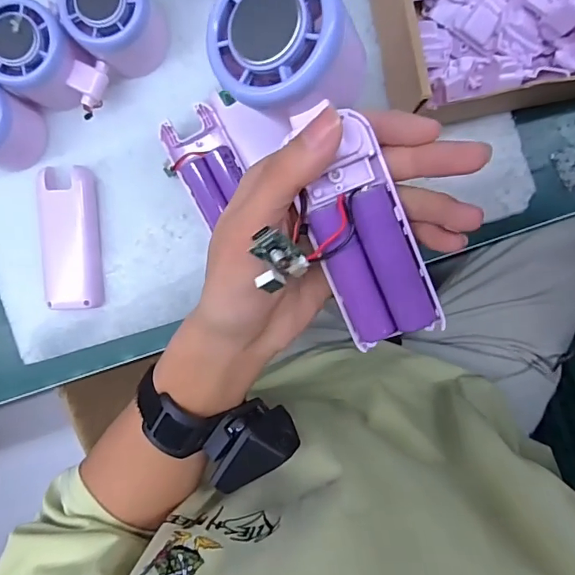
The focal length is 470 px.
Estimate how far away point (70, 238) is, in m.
0.347
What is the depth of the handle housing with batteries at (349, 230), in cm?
20.9
